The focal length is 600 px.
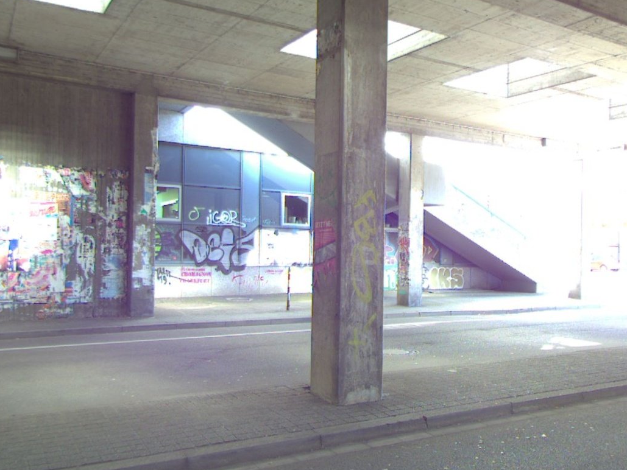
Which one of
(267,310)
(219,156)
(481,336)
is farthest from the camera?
(219,156)

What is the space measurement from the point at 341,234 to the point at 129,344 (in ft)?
16.5

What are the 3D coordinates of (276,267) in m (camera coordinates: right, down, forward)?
(-1.10, 0.95, 17.99)

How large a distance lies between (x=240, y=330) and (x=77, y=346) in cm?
291

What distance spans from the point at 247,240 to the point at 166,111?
4.09 metres

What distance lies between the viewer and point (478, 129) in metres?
17.1

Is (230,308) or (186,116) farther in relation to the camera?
(186,116)

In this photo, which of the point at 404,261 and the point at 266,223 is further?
the point at 266,223

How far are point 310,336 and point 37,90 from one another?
8900 mm

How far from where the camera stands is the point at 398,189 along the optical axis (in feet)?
52.9

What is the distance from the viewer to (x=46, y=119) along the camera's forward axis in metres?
11.8

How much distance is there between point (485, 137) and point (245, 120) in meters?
6.95

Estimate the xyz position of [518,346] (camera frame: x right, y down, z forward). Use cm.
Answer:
(304, 158, 873)

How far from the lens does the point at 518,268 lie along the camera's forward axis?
2041cm

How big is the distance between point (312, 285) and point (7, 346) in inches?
220

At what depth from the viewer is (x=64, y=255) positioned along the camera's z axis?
12.0m

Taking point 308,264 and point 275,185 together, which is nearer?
point 308,264

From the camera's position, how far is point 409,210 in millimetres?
15847

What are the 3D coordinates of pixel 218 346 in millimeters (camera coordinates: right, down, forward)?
(-1391, 1590, 8895)

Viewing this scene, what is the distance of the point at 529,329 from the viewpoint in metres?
11.0

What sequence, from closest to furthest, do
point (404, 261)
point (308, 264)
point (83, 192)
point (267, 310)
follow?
1. point (308, 264)
2. point (83, 192)
3. point (267, 310)
4. point (404, 261)

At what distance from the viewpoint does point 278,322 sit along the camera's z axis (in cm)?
1188

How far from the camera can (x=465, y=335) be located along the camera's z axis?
10173 mm
